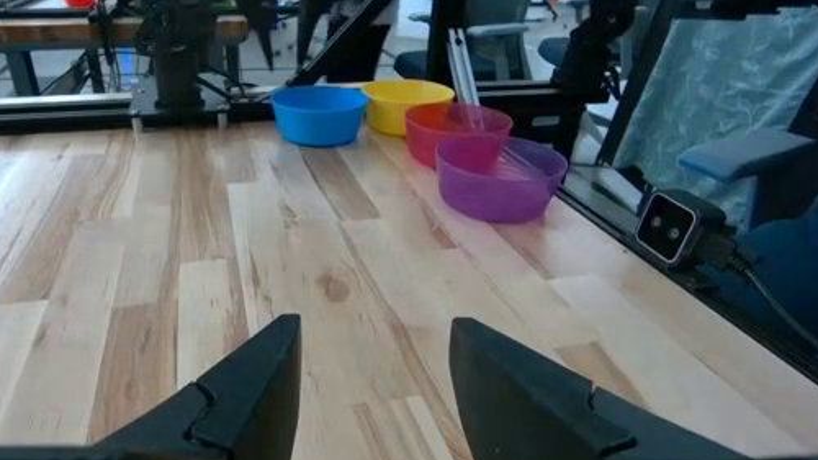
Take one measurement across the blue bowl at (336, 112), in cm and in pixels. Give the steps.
Actual size ≈ 10.6 cm
Edges: (275, 116), (362, 116)
Size in the image = 362 − 275 = 87 px
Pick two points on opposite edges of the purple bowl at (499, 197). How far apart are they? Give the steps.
Actual size ≈ 10.5 cm
Edges: (439, 179), (561, 179)
Size in the image = 561 − 439 = 122 px
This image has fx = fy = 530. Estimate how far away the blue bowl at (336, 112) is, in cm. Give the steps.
Distance from the camera = focal length × actual size ÷ size in the image = 530 × 10.6 ÷ 87 = 64.6 cm
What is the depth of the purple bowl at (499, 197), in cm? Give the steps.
Distance from the camera = focal length × actual size ÷ size in the image = 530 × 10.5 ÷ 122 = 45.6 cm
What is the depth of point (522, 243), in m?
0.447
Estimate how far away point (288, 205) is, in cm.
50.2
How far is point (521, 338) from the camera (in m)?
0.341
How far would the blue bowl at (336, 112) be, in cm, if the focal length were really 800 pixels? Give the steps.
Distance from the camera = focal length × actual size ÷ size in the image = 800 × 10.6 ÷ 87 = 97.5 cm
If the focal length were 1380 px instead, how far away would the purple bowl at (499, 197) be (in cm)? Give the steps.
Distance from the camera = focal length × actual size ÷ size in the image = 1380 × 10.5 ÷ 122 = 118.8 cm
